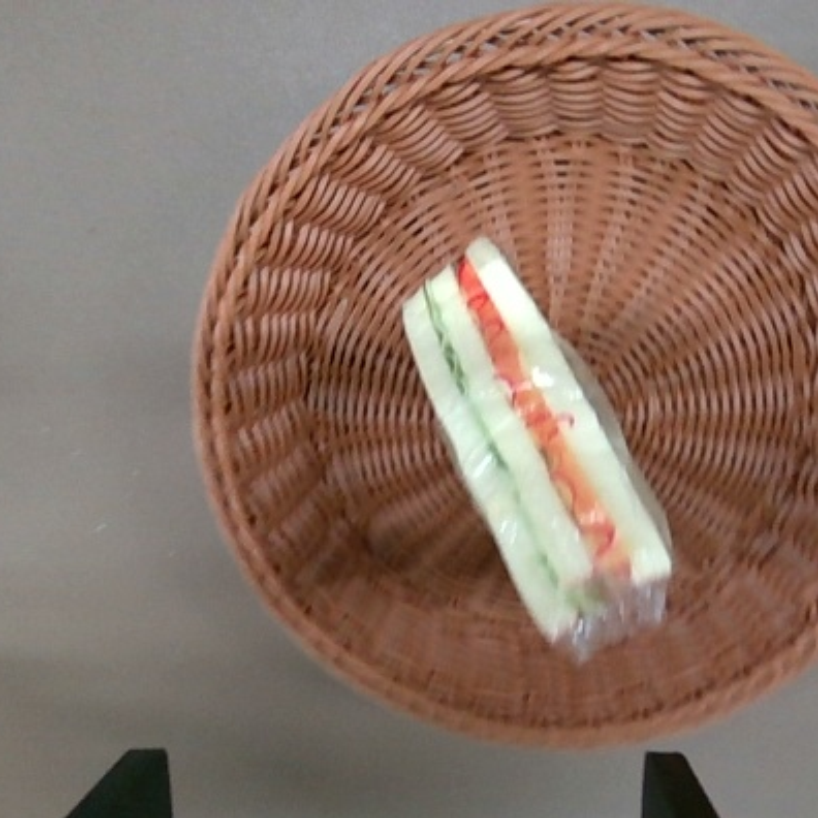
Lateral shift needed to align the end effector with the sandwich located at (536, 443), in centimeters? Roughly is fine.
right: 3 cm
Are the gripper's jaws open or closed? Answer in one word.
Open
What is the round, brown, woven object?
It is a wicker basket.
I'd like to know the vertical offset, gripper frame, from my fingers' line to the basket located at (715, 352). (Unit: centimeters) Roughly is fine.
up: 9 cm
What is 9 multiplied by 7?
9 multiplied by 7 is 63.
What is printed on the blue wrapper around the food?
The wrapper is clear, not blue.
Horizontal alignment with the basket located at (715, 352) requires moving which way, left or right?
right
